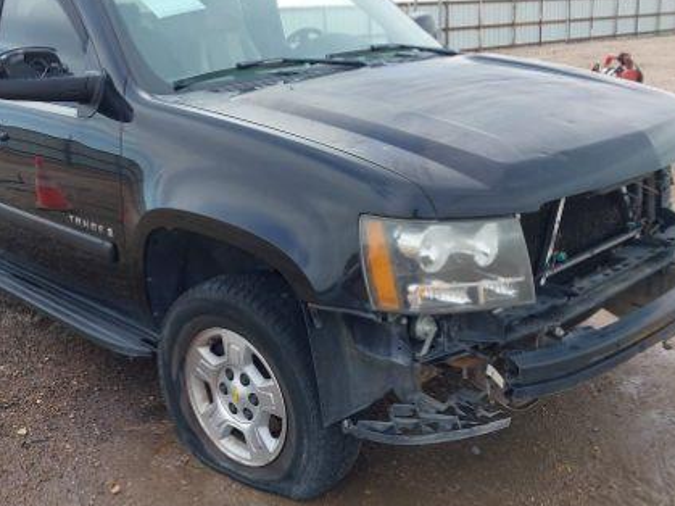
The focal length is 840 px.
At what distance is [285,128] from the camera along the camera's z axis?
277 centimetres

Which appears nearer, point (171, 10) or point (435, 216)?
point (435, 216)

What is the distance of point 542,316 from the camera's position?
2.71m

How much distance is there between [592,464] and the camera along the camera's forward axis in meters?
3.39

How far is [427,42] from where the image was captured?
4323mm

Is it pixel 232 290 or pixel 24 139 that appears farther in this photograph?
pixel 24 139

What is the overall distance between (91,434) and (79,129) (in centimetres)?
132

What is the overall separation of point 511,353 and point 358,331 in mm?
470

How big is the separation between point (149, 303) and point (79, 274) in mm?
497

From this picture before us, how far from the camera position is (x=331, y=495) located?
3.15 meters

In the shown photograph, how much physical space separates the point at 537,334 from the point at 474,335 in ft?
0.80

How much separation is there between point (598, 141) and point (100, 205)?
1.88 m

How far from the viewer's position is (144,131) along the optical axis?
309cm

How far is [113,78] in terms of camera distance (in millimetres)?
3240

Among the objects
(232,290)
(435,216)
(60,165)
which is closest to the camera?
(435,216)

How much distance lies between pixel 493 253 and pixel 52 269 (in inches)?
90.2

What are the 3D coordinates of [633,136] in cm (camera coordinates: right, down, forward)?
(102, -40, 298)

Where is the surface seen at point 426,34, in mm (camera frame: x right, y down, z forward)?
(461, -1144, 4486)

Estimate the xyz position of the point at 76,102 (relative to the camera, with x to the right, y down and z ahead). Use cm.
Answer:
(-103, -59, 327)

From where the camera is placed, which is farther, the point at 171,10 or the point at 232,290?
the point at 171,10

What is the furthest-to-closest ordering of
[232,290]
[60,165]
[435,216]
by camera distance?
[60,165], [232,290], [435,216]

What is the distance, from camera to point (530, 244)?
276cm

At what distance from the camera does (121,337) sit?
3.49m
